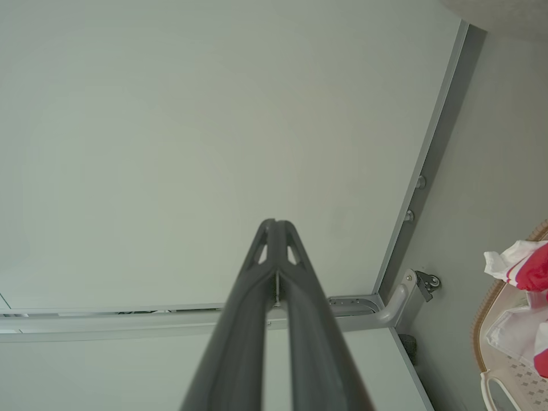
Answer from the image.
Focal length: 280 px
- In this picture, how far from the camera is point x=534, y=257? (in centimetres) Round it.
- About 31 centimetres
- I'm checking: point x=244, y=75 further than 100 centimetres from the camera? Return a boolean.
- False
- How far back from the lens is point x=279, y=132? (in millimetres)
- About 624 millimetres
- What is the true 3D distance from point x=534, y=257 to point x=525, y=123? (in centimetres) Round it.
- About 31 centimetres
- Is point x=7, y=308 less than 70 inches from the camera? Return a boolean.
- True
